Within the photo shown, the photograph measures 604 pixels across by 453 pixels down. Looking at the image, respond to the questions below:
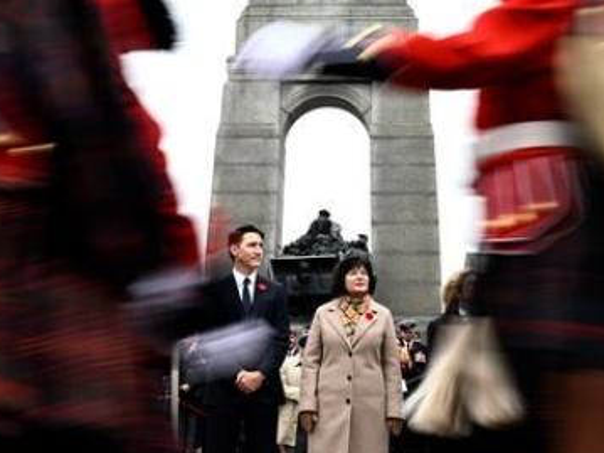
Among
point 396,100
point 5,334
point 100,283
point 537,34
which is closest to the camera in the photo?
point 5,334

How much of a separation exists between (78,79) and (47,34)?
3.7 inches

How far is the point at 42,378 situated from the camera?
2.23 metres

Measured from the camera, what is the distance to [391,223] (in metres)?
25.9

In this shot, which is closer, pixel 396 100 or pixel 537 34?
pixel 537 34

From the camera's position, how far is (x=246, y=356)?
315 centimetres

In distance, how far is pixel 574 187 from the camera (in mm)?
2771

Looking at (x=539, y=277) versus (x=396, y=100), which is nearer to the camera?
(x=539, y=277)

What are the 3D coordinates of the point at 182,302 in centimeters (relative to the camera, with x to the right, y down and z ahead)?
(-22, 14, 281)

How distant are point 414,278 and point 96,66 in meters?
23.2

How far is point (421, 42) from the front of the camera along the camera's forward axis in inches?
110

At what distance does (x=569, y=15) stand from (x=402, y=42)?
13.9 inches

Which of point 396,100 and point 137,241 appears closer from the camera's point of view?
point 137,241

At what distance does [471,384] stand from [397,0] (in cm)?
2310

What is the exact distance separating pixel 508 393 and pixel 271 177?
22.4 metres

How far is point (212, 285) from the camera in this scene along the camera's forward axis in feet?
10.2

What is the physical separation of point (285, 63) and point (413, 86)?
0.24 m

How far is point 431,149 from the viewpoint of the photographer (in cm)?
2612

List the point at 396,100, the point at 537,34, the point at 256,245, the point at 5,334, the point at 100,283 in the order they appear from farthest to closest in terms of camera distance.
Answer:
the point at 396,100, the point at 256,245, the point at 537,34, the point at 100,283, the point at 5,334

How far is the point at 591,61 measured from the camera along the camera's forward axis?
2.24 metres

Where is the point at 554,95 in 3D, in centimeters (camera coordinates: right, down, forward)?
(55, -29, 335)

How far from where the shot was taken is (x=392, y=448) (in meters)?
15.6

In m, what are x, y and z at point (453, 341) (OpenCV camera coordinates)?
(0.37, 0.28, 3.82)
